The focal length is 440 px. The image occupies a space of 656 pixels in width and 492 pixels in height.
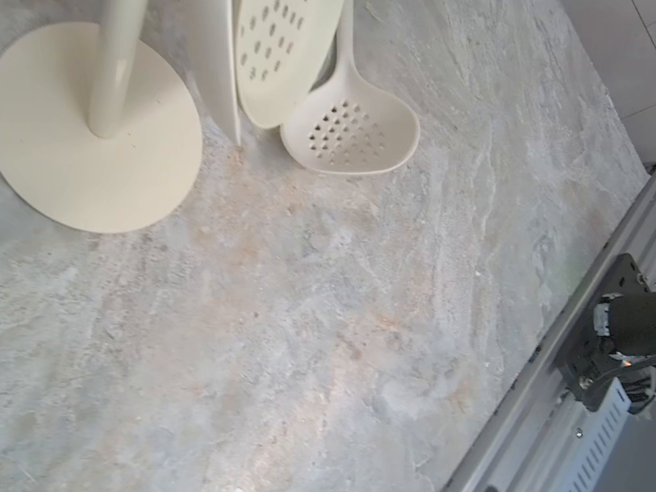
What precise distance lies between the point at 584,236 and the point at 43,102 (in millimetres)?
592

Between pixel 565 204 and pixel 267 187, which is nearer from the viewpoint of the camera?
pixel 267 187

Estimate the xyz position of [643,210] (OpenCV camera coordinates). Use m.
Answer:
(0.416, -0.043, 0.666)

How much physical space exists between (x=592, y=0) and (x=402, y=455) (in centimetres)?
63.1

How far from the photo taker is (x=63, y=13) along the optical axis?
287mm

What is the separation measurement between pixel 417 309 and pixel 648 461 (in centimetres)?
36.6

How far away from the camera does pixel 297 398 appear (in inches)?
13.02

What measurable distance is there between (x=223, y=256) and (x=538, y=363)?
0.36m

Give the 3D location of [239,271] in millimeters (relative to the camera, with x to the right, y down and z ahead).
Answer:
(-68, 18, 324)

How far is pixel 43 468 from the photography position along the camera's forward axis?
231mm

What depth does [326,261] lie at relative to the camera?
36.9cm

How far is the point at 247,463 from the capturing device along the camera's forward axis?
0.30 meters

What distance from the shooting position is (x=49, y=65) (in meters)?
0.27

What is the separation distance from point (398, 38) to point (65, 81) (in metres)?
0.32

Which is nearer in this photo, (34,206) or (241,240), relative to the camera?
(34,206)

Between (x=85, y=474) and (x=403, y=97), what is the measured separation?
0.40 metres

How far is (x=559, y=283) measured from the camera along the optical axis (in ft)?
1.78

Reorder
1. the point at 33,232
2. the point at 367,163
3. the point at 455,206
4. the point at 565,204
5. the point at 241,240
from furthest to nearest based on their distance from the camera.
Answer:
the point at 565,204 > the point at 455,206 > the point at 367,163 > the point at 241,240 > the point at 33,232

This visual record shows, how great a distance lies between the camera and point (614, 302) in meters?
0.54

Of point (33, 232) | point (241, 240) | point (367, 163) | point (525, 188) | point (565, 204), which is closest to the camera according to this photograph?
point (33, 232)

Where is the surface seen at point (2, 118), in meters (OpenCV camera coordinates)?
(-0.201, -0.074, 0.251)

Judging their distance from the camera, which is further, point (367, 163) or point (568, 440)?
point (568, 440)

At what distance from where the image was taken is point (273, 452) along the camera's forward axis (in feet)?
1.02
